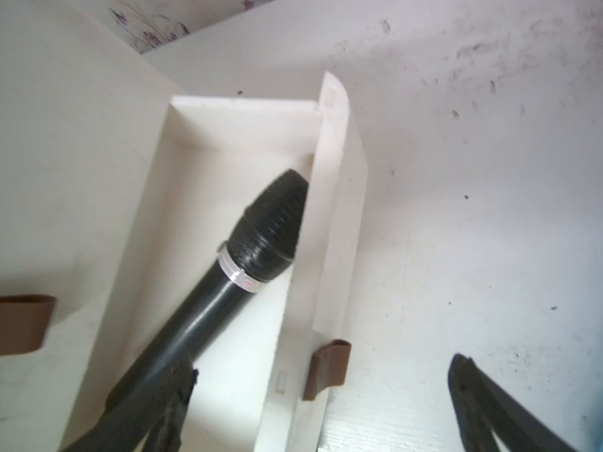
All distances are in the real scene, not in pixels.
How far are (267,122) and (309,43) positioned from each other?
227 mm

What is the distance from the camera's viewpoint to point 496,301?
20.2cm

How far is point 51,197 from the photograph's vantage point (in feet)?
0.42

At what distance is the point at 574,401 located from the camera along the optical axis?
174 mm

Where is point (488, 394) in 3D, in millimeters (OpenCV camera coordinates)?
(54, 46, 70)

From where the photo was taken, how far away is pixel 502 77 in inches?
8.99

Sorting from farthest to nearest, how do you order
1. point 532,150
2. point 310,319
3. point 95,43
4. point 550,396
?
point 532,150
point 550,396
point 95,43
point 310,319

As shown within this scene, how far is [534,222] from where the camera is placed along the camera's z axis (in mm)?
200

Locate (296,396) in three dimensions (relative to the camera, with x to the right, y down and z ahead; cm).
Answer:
(-0.2, 7.0, 11.2)

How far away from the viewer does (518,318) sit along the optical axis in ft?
0.64

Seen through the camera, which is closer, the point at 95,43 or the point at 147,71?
the point at 95,43

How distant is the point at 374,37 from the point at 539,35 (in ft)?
0.52

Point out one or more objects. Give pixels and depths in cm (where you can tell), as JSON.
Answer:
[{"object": "black handheld microphone", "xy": [236, 281], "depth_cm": 16.5}, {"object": "small brown handle", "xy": [328, 368]}]

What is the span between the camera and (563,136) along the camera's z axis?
20.2 centimetres

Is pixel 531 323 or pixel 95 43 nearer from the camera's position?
pixel 95 43

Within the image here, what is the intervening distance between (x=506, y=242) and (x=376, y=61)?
21.9cm

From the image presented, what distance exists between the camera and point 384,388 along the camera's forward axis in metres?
0.22

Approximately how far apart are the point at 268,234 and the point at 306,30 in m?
0.30
